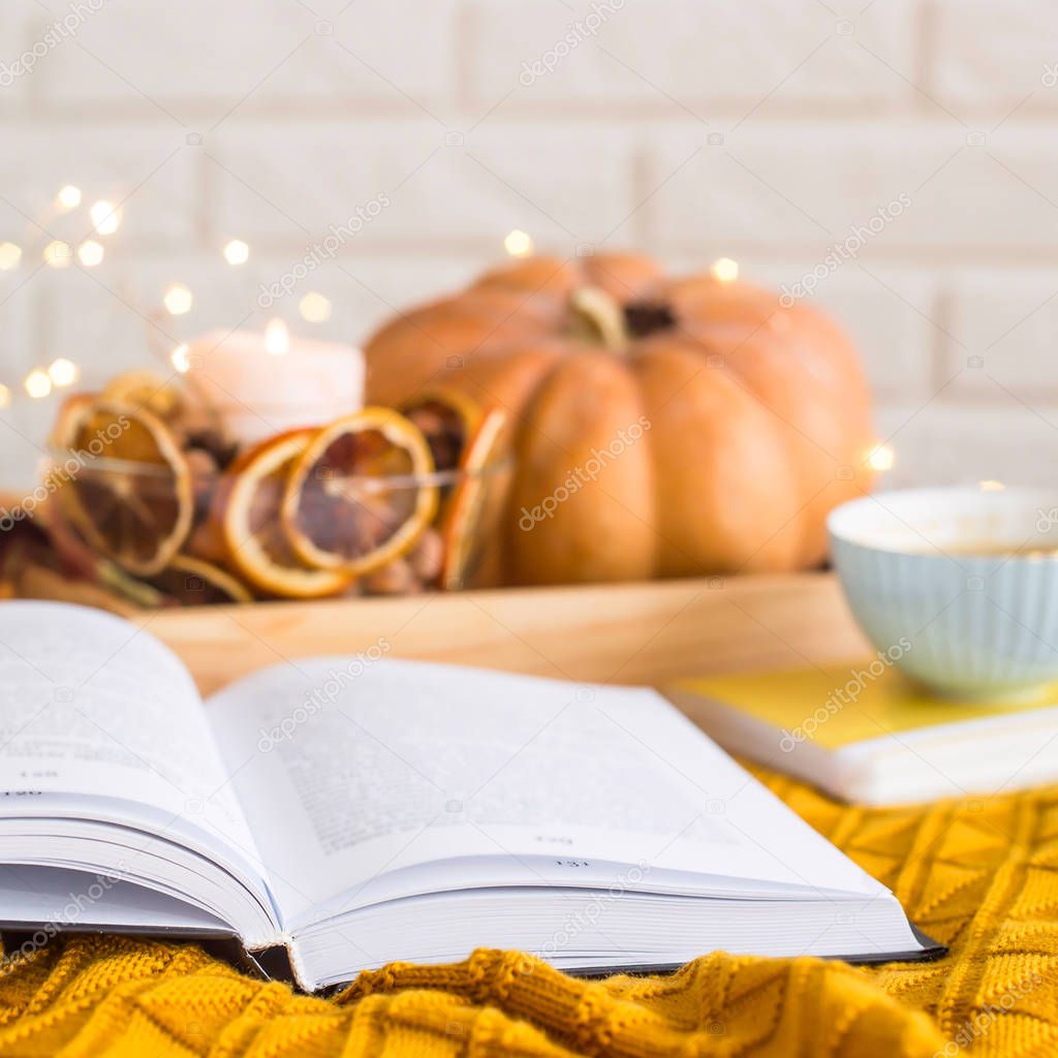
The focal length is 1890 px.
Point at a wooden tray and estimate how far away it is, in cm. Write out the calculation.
Position in the image: (541, 631)
Endpoints: (145, 626), (853, 626)
Size in pixels = 853 − 145 = 708 px
Physical size ≈ 25.8 cm
Distance from the camera = focal length × physical size ÷ size in pixels = 1890 × 25.8 ÷ 708 = 68.9 cm
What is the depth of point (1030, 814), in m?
0.580
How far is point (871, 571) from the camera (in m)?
0.633
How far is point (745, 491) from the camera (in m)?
0.738
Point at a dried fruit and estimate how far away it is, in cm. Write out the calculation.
Position in the image: (125, 483)
Endpoints: (83, 396), (161, 569)
Size in pixels = √((161 − 83)² + (569 − 396)²) = 190 px
Physical size ≈ 6.7 cm
Distance from the camera = focal length × physical size ÷ size in pixels = 1890 × 6.7 ÷ 190 = 66.6 cm
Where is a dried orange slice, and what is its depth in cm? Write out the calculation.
Position in the image: (476, 508)
Endpoints: (459, 588), (493, 408)
Size in pixels = √((493 − 459)² + (588 − 408)²) = 183 px
Physical size ≈ 6.8 cm
Distance from the camera = focal length × physical size ÷ size in pixels = 1890 × 6.8 ÷ 183 = 70.2 cm
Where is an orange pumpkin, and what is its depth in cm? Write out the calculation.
Position in the image: (646, 415)
Endpoints: (370, 340), (870, 479)
Size in pixels = √((870 − 370)² + (479 − 340)²) = 519 px
Physical size ≈ 20.7 cm
Distance from the camera = focal length × physical size ÷ size in pixels = 1890 × 20.7 ÷ 519 = 75.4 cm
